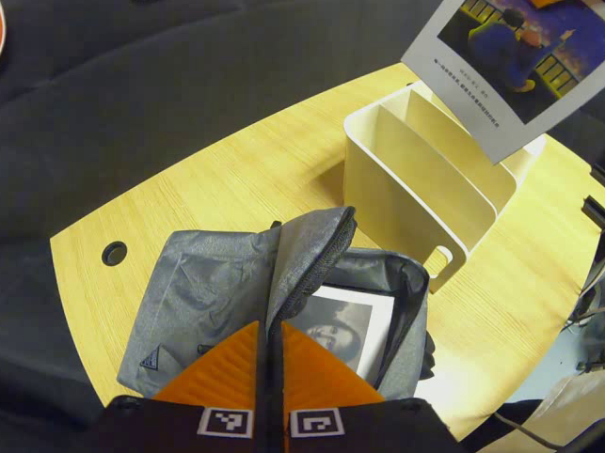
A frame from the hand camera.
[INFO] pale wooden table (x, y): <246, 171>
